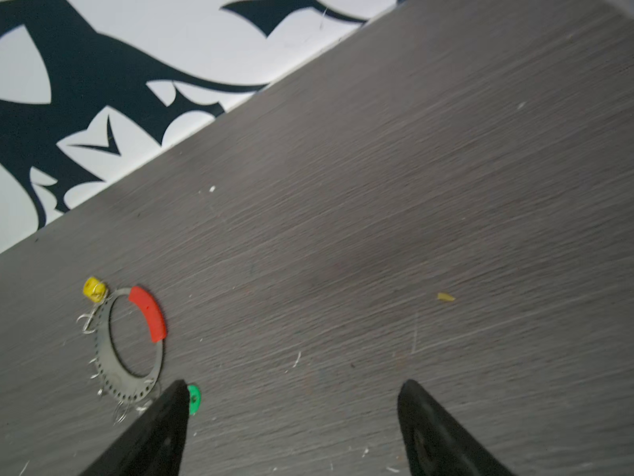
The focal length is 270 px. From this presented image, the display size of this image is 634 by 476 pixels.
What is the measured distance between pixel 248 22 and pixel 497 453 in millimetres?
438

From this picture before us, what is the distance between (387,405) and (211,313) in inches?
6.81

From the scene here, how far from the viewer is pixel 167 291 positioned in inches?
11.19

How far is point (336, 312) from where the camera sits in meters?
0.22

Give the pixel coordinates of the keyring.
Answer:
[103,350]

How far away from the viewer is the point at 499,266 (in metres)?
0.20

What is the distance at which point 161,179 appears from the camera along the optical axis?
0.36 m

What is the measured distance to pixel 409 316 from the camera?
20.2cm

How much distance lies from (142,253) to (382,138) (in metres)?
0.31

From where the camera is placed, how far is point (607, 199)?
7.62 inches

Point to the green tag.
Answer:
(193, 399)

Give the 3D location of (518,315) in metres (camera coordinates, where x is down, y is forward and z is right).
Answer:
(0.047, 0.184, 0.129)

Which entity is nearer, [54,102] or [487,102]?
[487,102]

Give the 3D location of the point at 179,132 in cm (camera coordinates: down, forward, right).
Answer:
(-15.5, 40.3, -21.8)

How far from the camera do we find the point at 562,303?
0.590 feet

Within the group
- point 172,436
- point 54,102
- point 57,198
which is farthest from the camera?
point 57,198

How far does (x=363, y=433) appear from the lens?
0.18m

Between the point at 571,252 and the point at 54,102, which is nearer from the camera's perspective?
the point at 571,252

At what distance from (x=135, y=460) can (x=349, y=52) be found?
0.38 m
